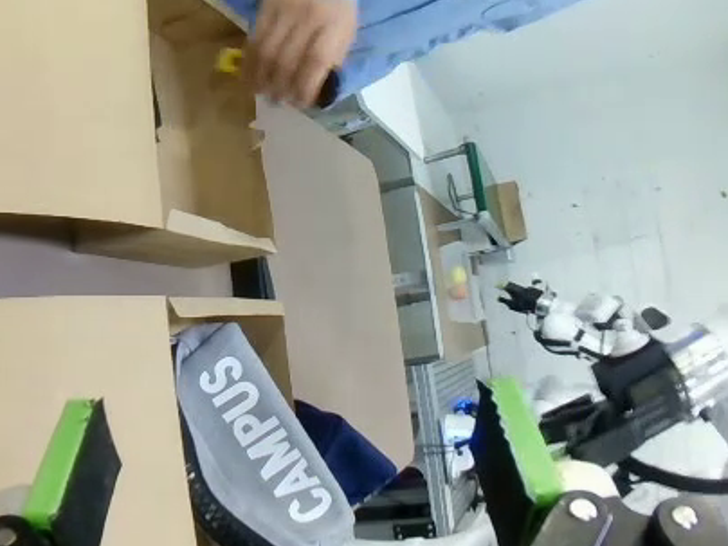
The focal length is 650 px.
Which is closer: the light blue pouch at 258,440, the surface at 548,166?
light blue pouch at 258,440
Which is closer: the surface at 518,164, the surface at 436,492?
surface at 436,492
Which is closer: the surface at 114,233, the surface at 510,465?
surface at 510,465
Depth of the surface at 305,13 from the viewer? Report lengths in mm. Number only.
510
